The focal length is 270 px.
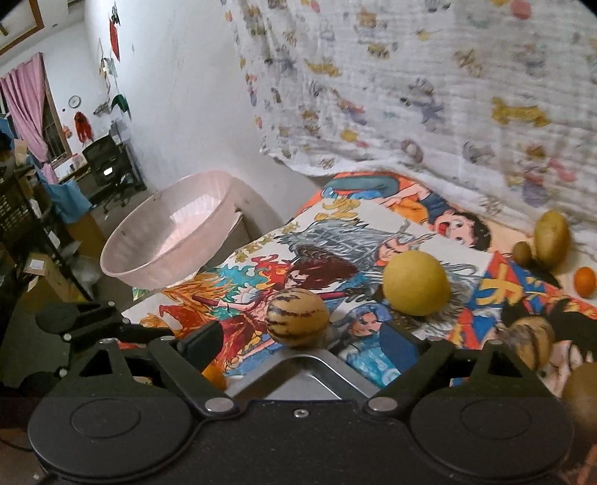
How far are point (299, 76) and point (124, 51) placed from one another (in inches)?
69.11

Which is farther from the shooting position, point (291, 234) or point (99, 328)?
point (291, 234)

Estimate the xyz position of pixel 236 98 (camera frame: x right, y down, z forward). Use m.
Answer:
(-0.175, -0.427, 0.650)

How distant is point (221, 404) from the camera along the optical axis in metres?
0.054

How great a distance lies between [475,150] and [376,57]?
18.7 cm

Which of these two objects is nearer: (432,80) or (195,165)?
(432,80)

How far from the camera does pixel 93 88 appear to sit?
2.613m

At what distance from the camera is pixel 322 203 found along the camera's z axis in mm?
403

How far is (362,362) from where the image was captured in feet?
0.709

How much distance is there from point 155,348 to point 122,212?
11.437 feet

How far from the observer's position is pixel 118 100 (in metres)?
1.763

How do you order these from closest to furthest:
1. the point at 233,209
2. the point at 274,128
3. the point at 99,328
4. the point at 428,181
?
the point at 99,328
the point at 428,181
the point at 274,128
the point at 233,209

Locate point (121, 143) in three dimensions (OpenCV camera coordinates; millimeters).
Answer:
(-2374, -1501, 2883)

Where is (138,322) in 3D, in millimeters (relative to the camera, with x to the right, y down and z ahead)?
(-173, 69, 254)

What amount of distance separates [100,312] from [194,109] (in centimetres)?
91.5

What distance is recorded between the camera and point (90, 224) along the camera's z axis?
187.4cm

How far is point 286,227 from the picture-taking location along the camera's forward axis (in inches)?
14.83

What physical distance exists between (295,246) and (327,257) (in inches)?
1.72

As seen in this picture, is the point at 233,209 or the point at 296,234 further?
the point at 233,209

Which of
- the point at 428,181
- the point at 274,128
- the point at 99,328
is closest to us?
the point at 99,328

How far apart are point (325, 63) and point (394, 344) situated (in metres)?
0.442

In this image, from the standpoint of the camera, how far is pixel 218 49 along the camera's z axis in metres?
0.568

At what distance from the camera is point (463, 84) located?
0.792 ft
